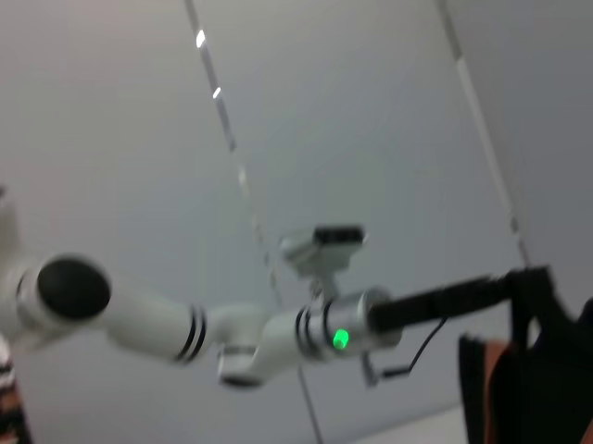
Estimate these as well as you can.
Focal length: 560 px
Prompt: Can you tell if the spot at pixel column 429, row 44 is more than 200 cm away from the camera?
Response: no

Prompt: From the camera, how far is the spot at pixel column 113, row 43, in cm? Digits only.
Response: 89.5

Prompt: the camera and the spot at pixel column 104, row 171 less than 160 cm apart?
Response: yes

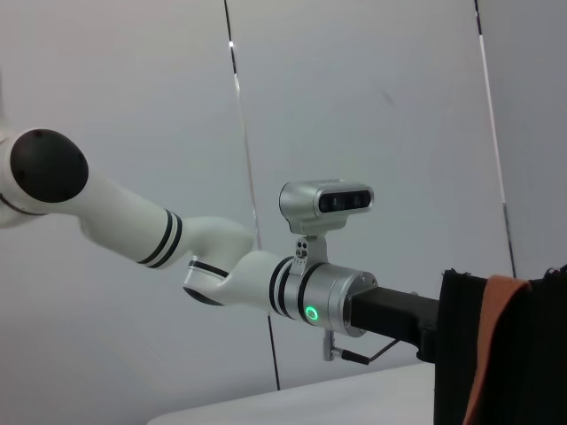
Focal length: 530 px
Prompt: Can you tell if the spot at pixel column 293, row 326 is more than 200 cm away from the camera?
Response: no

Prompt: From the camera, how far is the spot at pixel column 61, row 152, in cm? Digits only.
Response: 46.3

Prompt: the camera and the spot at pixel column 137, row 139 less than 40 cm apart?
Response: no

